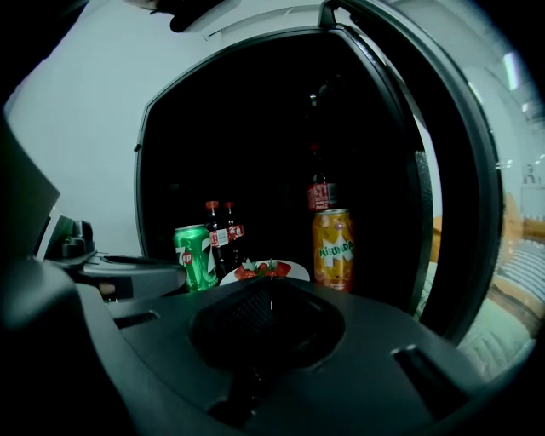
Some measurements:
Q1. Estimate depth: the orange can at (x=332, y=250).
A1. Estimated at 15 cm.

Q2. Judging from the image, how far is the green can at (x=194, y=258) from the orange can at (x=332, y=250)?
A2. Best guess: 20 cm.

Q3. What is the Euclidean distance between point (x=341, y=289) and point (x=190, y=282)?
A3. I'd say 23 cm.

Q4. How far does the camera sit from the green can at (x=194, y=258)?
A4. 18 cm.

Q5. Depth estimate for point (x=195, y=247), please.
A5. About 18 cm.

